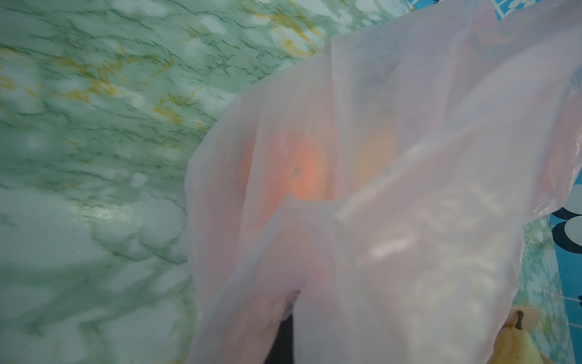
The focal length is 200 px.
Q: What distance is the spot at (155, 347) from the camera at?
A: 11.3 centimetres
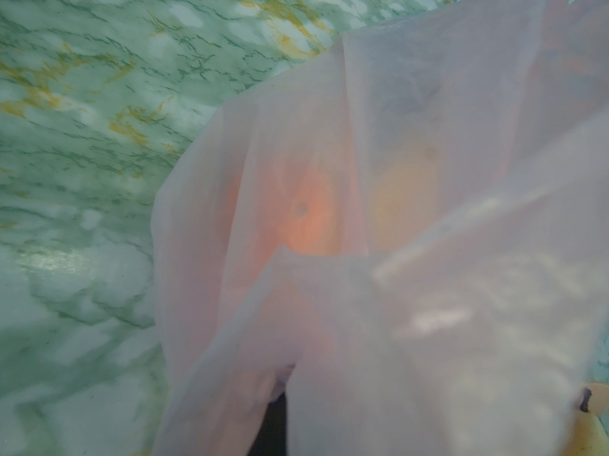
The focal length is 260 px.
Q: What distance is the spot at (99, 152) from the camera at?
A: 11.8 centimetres
